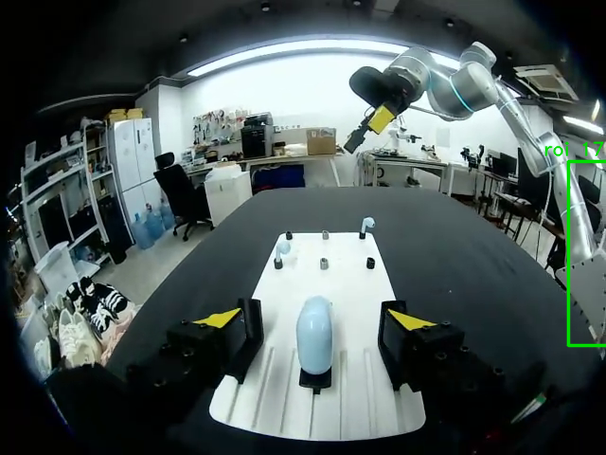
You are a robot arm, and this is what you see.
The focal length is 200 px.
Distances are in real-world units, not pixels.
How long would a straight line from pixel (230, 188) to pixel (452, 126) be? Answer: 3.47m
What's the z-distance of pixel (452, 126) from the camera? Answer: 2.37m
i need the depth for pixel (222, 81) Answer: 2.33m
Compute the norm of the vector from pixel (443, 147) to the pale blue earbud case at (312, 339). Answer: 3.05m
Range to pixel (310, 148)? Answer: 2.25m
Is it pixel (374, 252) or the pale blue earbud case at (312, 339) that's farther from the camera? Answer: pixel (374, 252)
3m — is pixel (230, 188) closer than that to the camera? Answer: yes
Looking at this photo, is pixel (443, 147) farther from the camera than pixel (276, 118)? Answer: no
